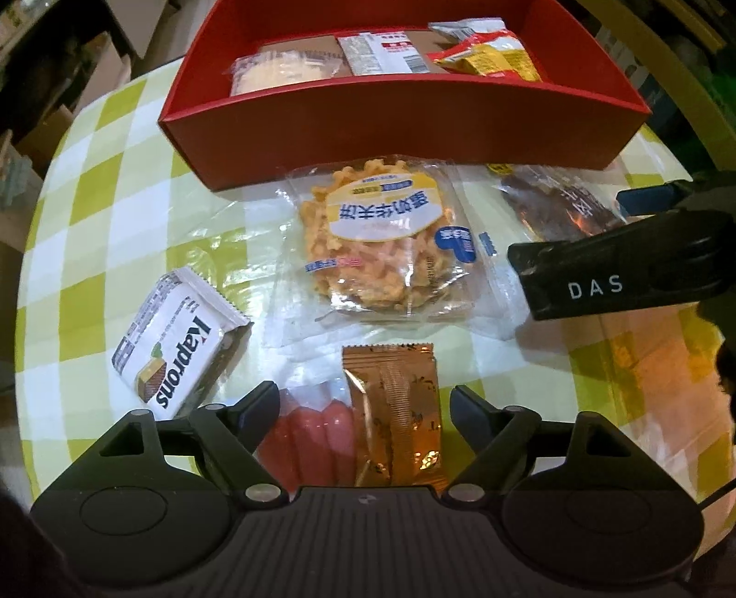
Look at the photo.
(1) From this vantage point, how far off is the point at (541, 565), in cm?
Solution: 3.6
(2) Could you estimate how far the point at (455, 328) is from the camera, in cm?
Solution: 17.3
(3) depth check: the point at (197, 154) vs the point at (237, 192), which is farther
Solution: point at (237, 192)
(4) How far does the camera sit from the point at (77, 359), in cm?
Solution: 16.9
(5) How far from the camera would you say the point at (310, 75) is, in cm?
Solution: 16.9
